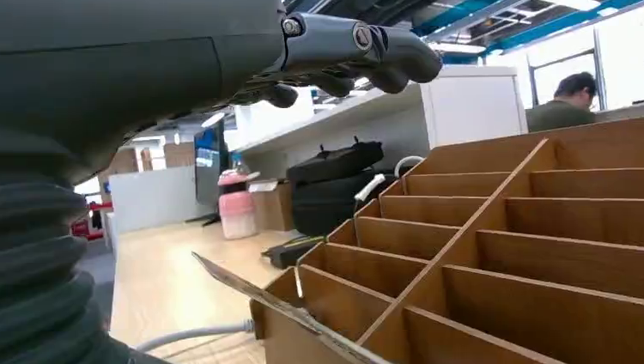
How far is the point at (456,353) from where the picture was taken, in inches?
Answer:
4.5
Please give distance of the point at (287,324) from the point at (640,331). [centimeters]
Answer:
13.4
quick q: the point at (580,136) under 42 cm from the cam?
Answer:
yep
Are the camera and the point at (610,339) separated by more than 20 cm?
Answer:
nope
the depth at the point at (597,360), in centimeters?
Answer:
10.1
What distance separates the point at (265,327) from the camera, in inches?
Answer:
8.0
